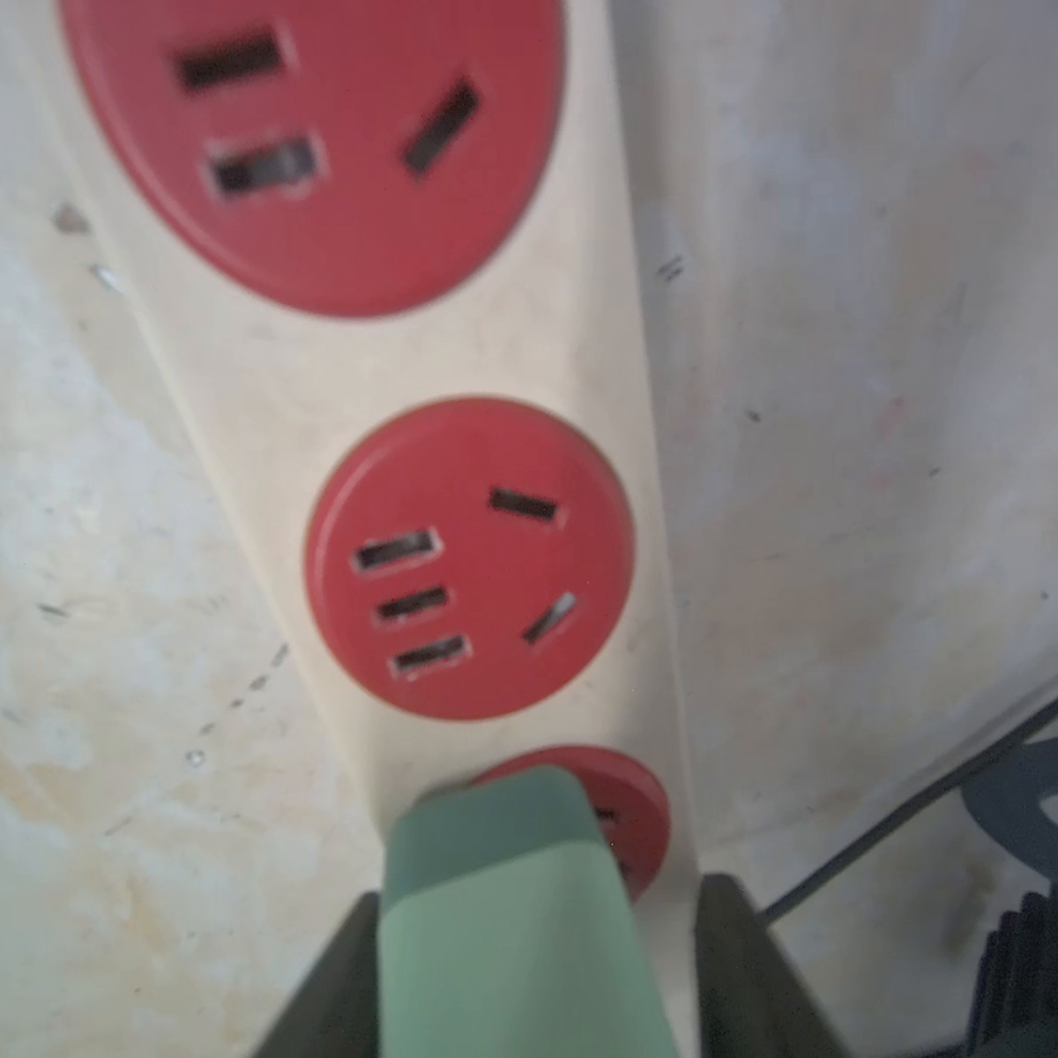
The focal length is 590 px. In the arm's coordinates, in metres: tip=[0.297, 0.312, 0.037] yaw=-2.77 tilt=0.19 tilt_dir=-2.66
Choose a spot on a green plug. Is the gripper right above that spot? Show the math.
Green plug: at (503, 915)
Where the gripper would land: (495, 775)
Error right in the picture: about -0.006 m
Error up in the picture: about 0.026 m, ignoring height (the point only appears below the landing spot because of the viewpoint)
Picture right, in the arm's axes = (cos(yaw), sin(yaw)) = (cos(-2.77), sin(-2.77)) = (-0.932, -0.363)
Picture up, in the arm's axes = (-sin(yaw), cos(yaw)) = (0.363, -0.932)
Move = error right * picture right + error up * picture up = -0.006 * (-0.932, -0.363) + 0.026 * (0.363, -0.932) = (0.015, -0.022) m
New position = tip + move = (0.297, 0.312) + (0.015, -0.022) = (0.312, 0.290) m
Distance to move = sqrt(0.015^2 + (-0.022)^2) = 0.027 m
Lined up (within 0.02 m)? 0.027 >= 0.02, so no
